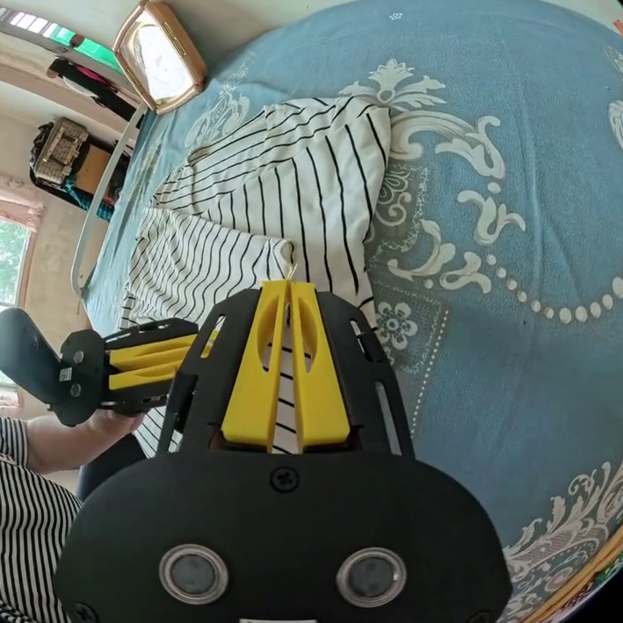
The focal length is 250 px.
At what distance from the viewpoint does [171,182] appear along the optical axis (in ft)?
1.562

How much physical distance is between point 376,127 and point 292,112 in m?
0.153

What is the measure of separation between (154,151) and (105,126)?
1.552 metres

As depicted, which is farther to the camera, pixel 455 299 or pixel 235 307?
pixel 455 299

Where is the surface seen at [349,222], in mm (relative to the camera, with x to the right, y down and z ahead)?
(37, -83, 223)

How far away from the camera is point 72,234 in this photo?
6.398ft

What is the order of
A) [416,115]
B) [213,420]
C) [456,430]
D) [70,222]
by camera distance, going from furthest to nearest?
[70,222] → [416,115] → [456,430] → [213,420]

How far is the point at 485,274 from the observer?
0.174 meters

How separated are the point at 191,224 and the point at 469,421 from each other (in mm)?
476

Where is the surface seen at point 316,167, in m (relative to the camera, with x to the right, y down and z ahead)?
(0.010, -0.171, 0.263)

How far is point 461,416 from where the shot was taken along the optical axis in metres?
0.169

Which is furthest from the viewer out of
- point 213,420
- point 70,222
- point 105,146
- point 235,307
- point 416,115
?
point 70,222

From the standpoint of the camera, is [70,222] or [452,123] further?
[70,222]

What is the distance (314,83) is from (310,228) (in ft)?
0.882

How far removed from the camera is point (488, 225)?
0.173 m

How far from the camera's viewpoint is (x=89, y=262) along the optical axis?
230.5cm

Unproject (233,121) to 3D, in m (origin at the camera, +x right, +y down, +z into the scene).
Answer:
(-0.151, -0.384, 0.388)

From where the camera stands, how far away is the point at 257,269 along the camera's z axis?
0.935 feet

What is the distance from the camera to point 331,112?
0.249 metres

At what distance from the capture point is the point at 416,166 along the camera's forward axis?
0.209m

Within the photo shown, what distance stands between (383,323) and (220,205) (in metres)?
0.299

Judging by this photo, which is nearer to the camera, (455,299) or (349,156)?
(455,299)

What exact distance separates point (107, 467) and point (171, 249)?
54.3 cm
